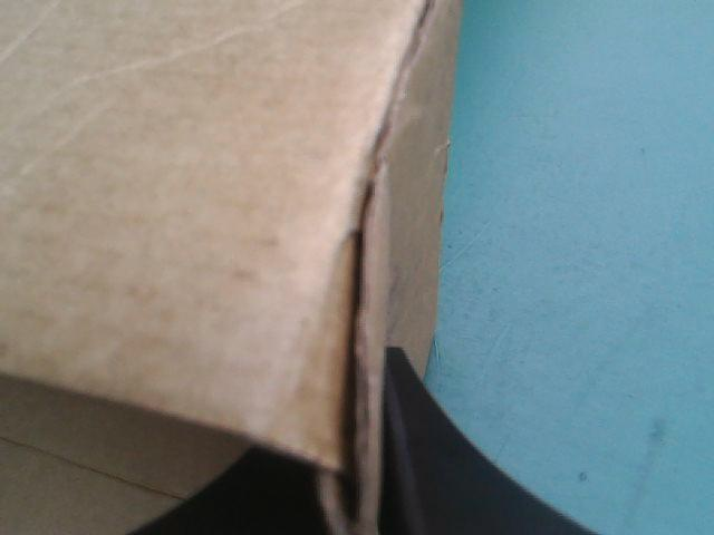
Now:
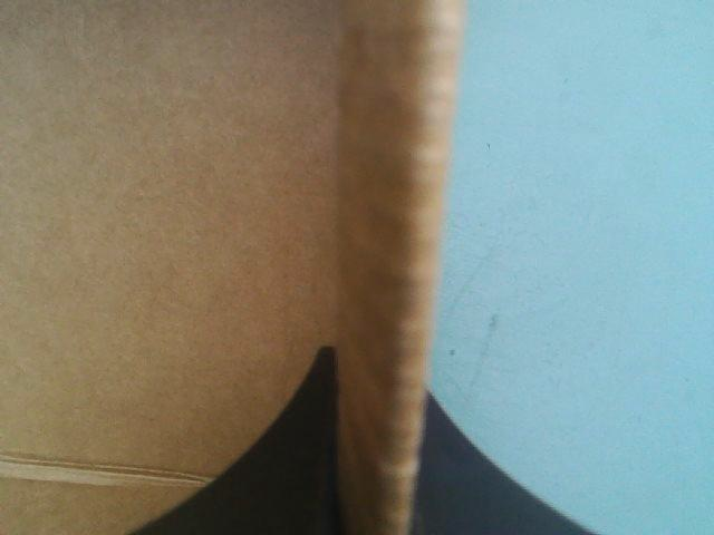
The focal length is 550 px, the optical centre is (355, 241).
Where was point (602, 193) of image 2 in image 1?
out of view
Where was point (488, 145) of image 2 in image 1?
[640, 151]
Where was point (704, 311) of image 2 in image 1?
out of view
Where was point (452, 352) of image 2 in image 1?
[583, 477]
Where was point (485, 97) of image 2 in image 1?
[635, 87]
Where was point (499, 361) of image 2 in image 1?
[669, 506]
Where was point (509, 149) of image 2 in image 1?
[675, 160]
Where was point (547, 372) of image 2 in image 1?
out of view
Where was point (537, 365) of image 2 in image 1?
out of view
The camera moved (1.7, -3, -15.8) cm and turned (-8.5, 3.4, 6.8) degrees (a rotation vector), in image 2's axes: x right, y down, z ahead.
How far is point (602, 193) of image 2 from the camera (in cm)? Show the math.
Same point in image 1: out of view, so can't triangulate
Estimated depth ≈ 43.2 cm
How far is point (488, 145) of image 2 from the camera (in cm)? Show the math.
Same point in image 1: (640, 151)
Lens distortion: small
Without the rotation = (640, 151) rotated by (8.5, -3.4, -6.8) degrees = (593, 36)
Disparity in y = 36 − 145 = -109 px
Pixels from centre = 36 − 241 = -205 px
Depth = (focal length × move down − pixels from centre × move ahead) / disparity = (550 × (-3) − (-205) × (-15.8)) / (-109) = (-1650 − 3239) / (-109) = -4889 / (-109) = 44.9 cm
